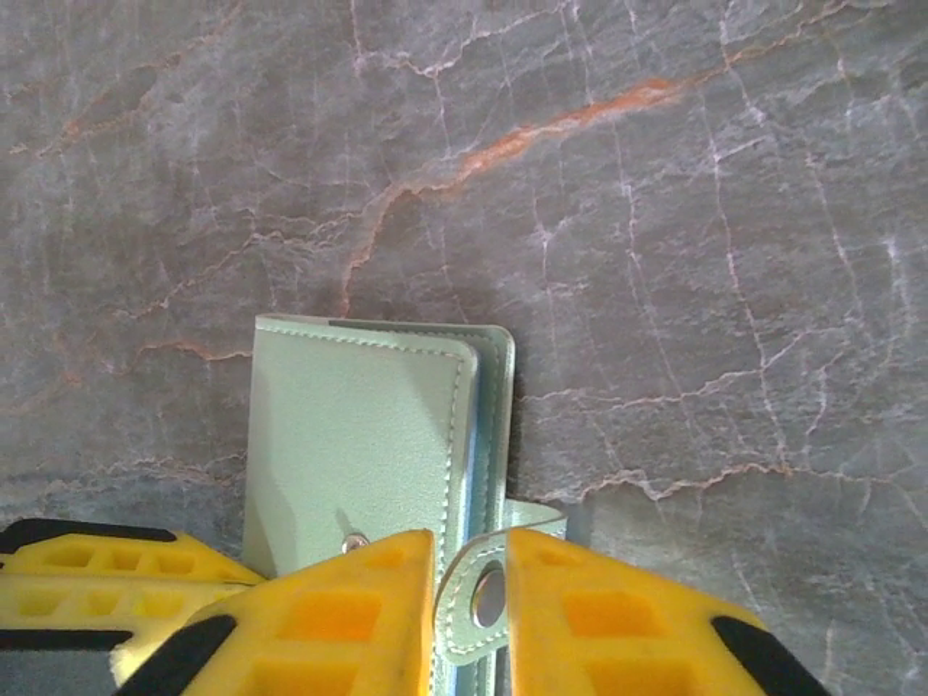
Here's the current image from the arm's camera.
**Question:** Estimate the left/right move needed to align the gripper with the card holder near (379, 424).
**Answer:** 21 millimeters to the left.

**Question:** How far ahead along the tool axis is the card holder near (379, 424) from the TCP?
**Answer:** 38 millimeters.

